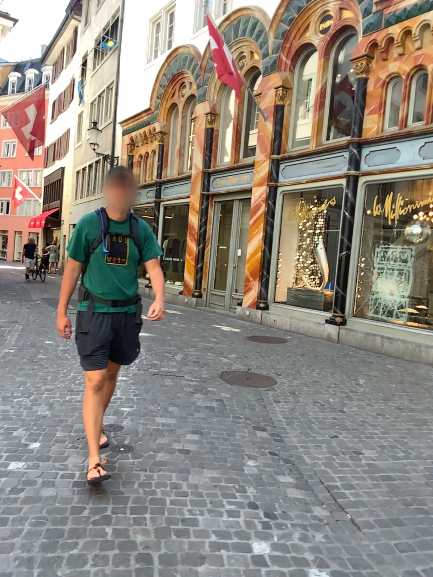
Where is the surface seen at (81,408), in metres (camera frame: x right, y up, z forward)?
(-1.05, -0.93, 3.69)

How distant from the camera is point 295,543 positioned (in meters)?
2.41

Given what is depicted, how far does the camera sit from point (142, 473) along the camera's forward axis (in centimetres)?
295

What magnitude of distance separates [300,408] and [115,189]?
289 centimetres

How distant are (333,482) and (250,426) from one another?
3.43 feet

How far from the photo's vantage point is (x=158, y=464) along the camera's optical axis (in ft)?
10.2

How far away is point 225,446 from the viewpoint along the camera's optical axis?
11.7 feet

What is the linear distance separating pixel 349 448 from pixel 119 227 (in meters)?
2.43

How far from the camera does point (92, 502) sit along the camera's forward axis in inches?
101

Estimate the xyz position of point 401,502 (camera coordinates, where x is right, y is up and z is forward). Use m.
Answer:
(1.12, -1.32, 2.94)

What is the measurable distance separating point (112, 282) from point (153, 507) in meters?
1.35

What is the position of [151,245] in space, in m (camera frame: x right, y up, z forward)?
(-0.44, 0.27, 3.18)

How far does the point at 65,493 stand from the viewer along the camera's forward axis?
2646 millimetres

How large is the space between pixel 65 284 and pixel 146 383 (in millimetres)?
2144

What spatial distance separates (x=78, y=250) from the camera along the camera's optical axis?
3018 mm

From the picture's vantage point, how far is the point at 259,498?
282cm

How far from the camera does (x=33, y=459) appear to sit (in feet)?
9.99
